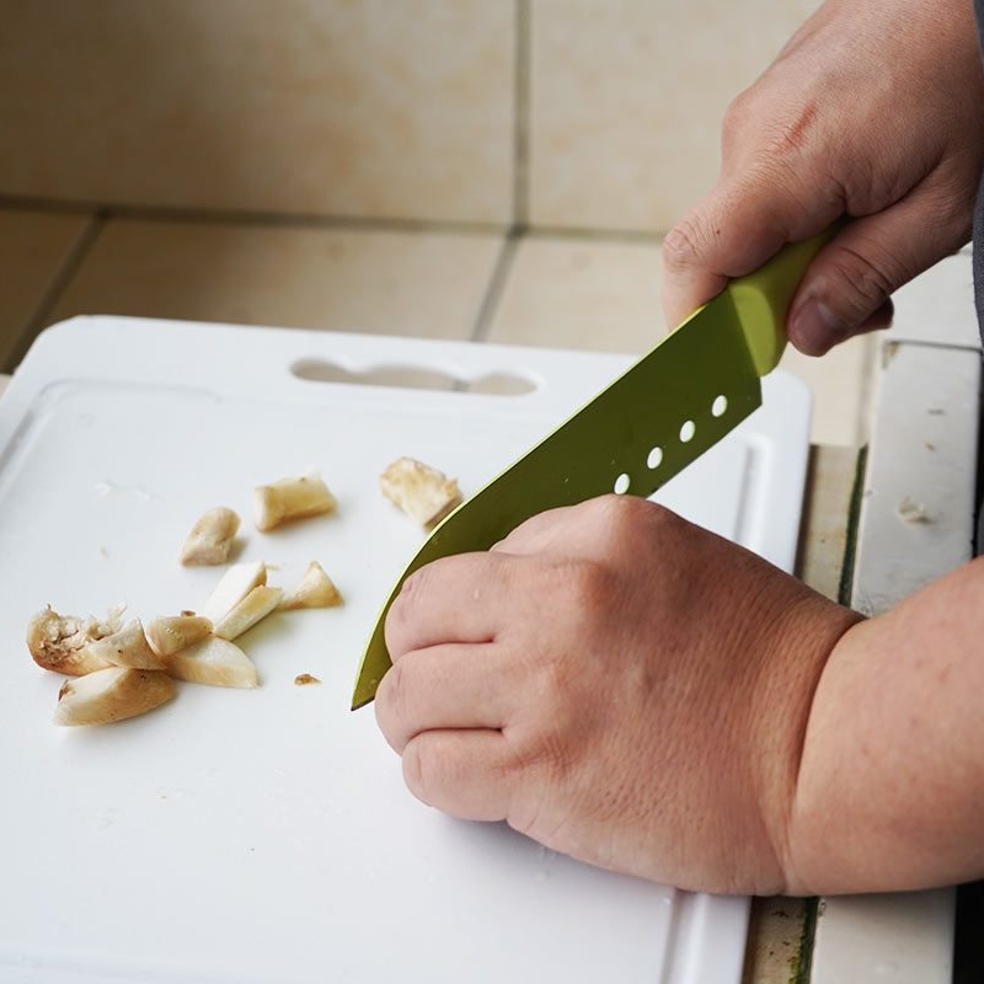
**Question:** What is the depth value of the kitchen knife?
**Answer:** Looks like 60.9 cm.

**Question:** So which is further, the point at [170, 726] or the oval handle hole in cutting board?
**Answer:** The oval handle hole in cutting board is further away.

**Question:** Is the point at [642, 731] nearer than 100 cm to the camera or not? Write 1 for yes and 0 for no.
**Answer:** 1

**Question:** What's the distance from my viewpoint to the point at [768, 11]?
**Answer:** It's roughly 108.3 cm from the lens.

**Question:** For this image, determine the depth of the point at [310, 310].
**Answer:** Roughly 111.2 cm.

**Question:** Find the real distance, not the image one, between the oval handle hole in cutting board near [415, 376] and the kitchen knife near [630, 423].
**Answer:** I'd say 45.1 cm.

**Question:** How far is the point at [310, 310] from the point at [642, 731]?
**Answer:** I get 59.2 cm.

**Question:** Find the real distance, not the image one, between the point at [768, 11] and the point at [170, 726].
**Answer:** My estimate is 60.7 cm.

